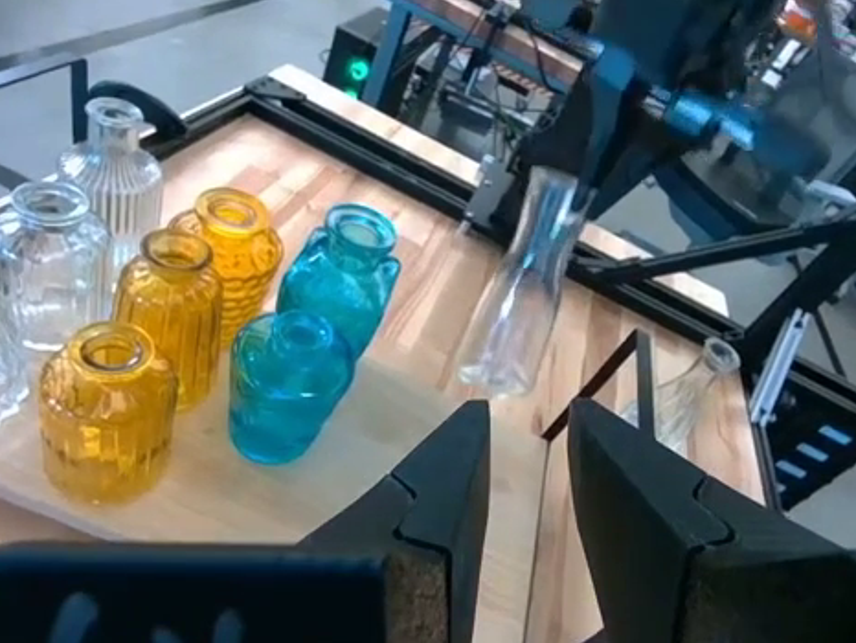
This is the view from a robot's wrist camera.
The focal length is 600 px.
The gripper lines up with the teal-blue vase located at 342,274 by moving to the left.
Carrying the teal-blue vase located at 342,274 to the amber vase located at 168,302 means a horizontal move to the left in the frame.
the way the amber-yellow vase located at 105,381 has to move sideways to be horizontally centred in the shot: right.
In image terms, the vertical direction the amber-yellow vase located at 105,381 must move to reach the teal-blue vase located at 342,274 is up.
